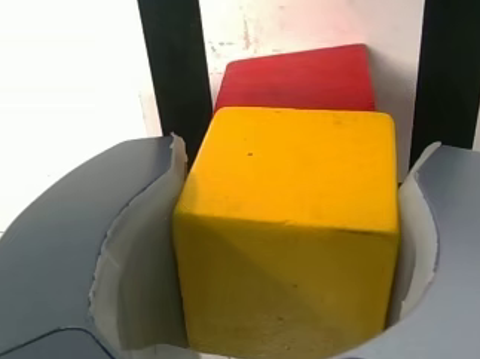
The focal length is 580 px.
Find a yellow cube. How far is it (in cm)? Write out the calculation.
Location: (287, 206)
Endpoints: (174, 231), (397, 240)
Apparent size = √((397 - 174)² + (240 - 231)²) = 223 px
True size ≈ 3.8 cm
Distance = focal length × true size / apparent size = 580 × 3.8 / 223 = 9.9 cm
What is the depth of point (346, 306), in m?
0.104
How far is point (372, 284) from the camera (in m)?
0.100
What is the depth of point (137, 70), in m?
0.181
